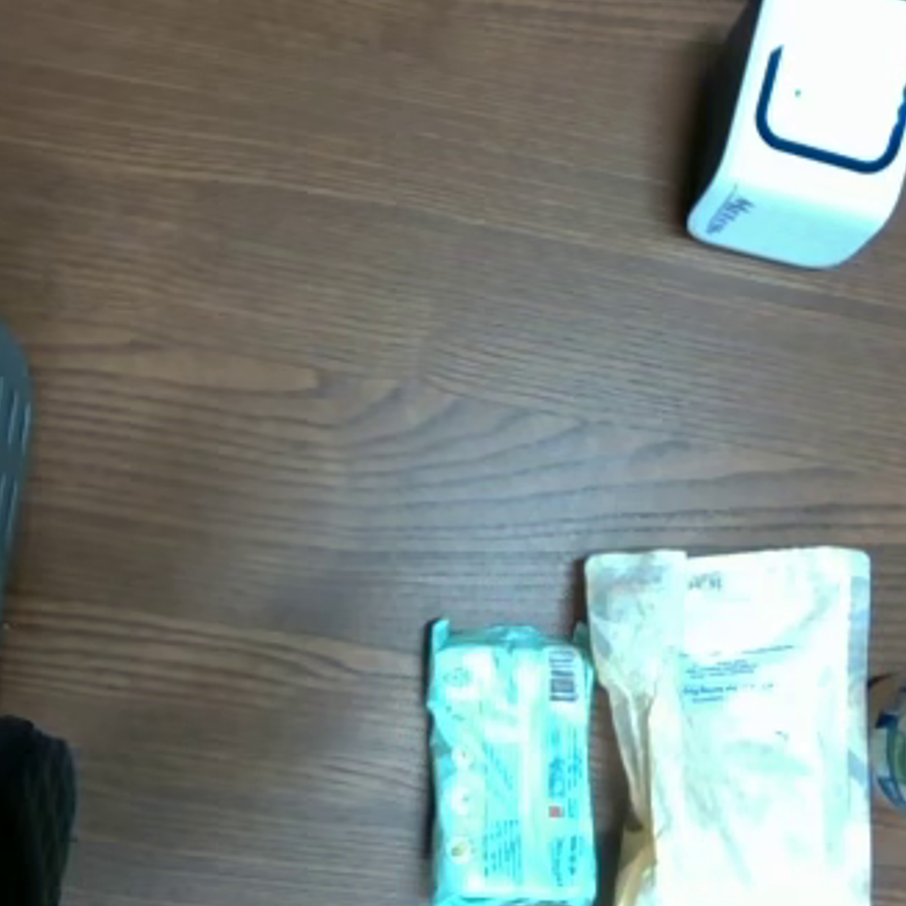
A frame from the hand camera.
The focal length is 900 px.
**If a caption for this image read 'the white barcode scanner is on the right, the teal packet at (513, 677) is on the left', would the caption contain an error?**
No.

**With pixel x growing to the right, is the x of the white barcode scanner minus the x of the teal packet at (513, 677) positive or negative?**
Positive.

